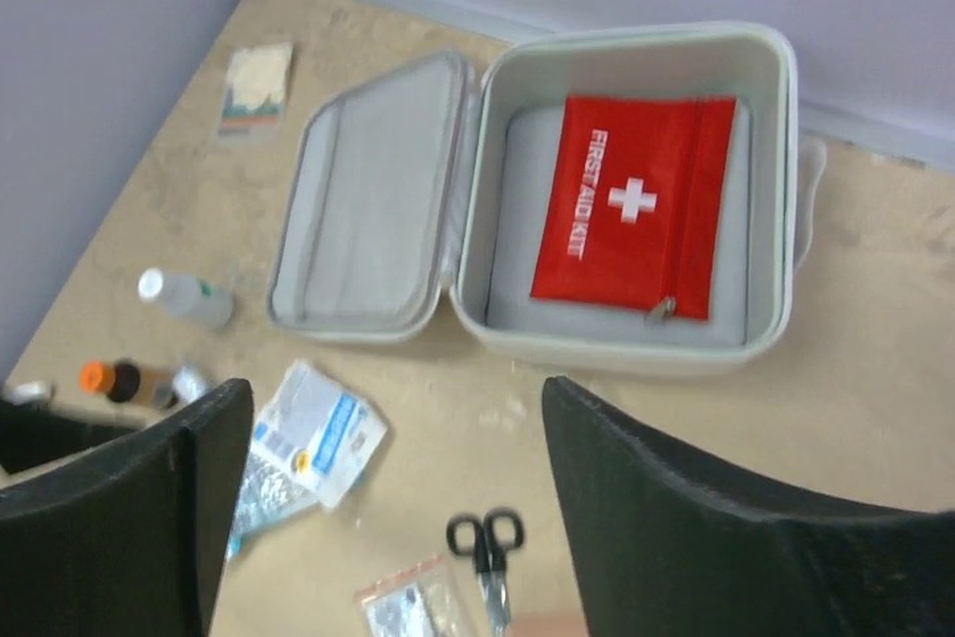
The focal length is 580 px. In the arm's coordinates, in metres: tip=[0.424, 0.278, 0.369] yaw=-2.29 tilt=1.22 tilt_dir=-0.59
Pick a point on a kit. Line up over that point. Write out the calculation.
Kit: pixel (418, 206)
Spot straight below the gripper: (548, 468)
Offset right in the picture ~ -0.077 m
Offset up in the picture ~ 0.202 m
Picture right, in the arm's axes = (cos(yaw), sin(yaw)) = (cos(-2.29), sin(-2.29)) = (-0.659, -0.752)
Picture up, in the arm's axes = (-sin(yaw), cos(yaw)) = (0.752, -0.659)
Move = offset right * picture right + offset up * picture up = -0.077 * (-0.659, -0.752) + 0.202 * (0.752, -0.659) = (0.203, -0.075) m
Goal = tip + move = (0.424, 0.278) + (0.203, -0.075) = (0.627, 0.203) m
Length of the move = sqrt(0.203**2 + (-0.075)**2) = 0.216 m
Lined up before the move (within 0.02 m)? 0.216 >= 0.02, so no
